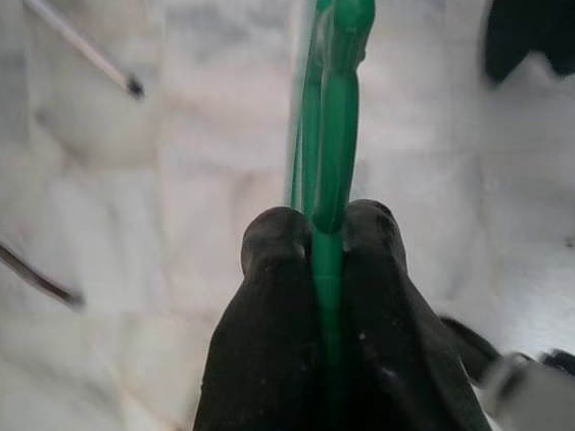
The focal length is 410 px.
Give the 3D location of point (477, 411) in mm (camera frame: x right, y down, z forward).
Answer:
(30, 31, 64)

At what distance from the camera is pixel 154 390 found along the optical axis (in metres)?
0.737

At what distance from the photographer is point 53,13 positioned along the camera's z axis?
692 mm

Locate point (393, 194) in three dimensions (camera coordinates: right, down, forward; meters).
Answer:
(0.171, -0.033, 0.660)

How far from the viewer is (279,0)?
2.505 ft

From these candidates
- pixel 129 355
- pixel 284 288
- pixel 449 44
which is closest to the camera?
pixel 284 288

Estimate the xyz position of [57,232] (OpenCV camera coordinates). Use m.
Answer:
(-0.461, 0.034, 0.817)

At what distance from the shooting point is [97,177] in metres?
0.811

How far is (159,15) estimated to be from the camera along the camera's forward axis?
2.697ft

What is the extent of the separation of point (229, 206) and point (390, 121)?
1.026ft

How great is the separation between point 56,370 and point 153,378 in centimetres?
21.4

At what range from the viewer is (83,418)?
77.3 cm

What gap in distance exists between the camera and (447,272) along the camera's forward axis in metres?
0.626

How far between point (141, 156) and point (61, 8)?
15.59 inches

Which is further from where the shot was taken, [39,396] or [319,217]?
[39,396]

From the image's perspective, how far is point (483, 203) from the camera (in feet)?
2.054

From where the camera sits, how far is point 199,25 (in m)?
0.799

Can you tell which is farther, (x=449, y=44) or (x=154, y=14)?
(x=154, y=14)

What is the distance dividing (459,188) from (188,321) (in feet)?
1.666

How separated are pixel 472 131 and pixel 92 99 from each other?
2.365 feet

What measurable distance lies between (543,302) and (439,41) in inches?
17.31

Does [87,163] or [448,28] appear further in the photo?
[87,163]

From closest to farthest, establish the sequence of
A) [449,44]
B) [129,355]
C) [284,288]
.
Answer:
1. [284,288]
2. [449,44]
3. [129,355]
